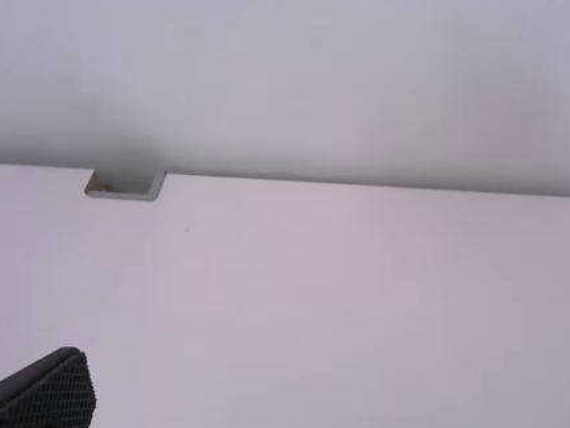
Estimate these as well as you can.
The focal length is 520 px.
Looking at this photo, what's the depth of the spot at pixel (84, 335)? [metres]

0.379 metres.

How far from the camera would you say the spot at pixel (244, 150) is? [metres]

0.460 metres.

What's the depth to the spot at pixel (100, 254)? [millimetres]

422 millimetres.

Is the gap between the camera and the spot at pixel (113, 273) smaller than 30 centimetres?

No.

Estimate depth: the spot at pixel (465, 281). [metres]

0.381 metres.

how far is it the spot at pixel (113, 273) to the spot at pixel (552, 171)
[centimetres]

36.9 centimetres.

